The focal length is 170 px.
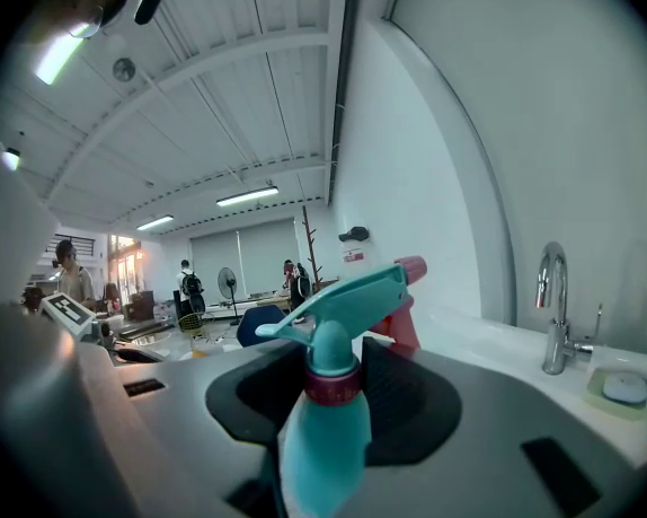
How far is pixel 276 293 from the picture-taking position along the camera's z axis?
15.629 feet

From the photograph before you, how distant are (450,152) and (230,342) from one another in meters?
3.672

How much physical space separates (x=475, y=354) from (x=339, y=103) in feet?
7.563

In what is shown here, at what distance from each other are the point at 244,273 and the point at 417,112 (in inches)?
198.73

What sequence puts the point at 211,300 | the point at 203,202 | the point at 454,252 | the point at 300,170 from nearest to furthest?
the point at 454,252
the point at 300,170
the point at 203,202
the point at 211,300

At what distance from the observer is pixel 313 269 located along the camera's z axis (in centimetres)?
173.4

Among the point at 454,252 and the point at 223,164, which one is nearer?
the point at 454,252

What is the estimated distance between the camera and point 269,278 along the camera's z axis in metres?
4.739

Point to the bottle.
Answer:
[322,432]

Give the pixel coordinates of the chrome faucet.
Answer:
(555, 348)

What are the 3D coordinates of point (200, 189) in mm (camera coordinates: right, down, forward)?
(-2310, -1271, 2687)

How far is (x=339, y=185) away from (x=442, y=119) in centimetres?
250.4

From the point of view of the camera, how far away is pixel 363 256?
1529 mm

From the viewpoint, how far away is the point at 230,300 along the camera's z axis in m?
4.699

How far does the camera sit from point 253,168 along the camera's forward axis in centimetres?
271.0

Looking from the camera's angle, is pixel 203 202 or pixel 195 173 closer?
pixel 195 173

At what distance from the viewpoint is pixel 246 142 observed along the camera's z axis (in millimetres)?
2056

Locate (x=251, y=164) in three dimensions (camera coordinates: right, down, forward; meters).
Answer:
(-1.250, -1.607, 2.604)

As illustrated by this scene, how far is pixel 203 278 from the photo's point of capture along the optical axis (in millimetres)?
4590
